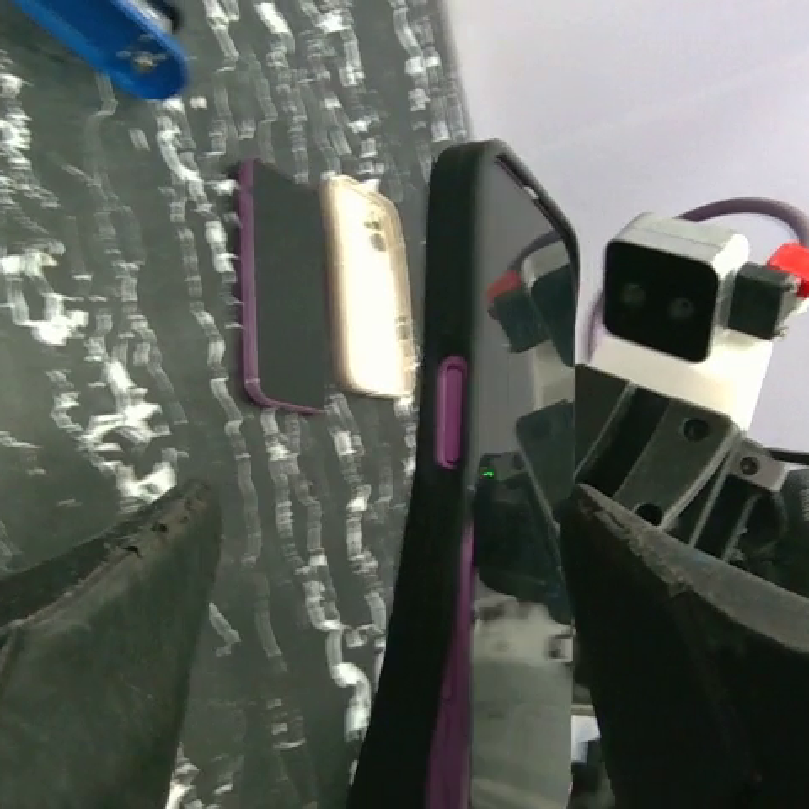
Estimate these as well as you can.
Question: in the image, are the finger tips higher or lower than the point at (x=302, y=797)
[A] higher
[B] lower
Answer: [A]

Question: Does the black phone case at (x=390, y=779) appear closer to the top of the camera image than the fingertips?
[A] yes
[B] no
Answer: [B]

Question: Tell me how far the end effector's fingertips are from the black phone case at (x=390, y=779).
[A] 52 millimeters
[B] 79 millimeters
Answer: [A]

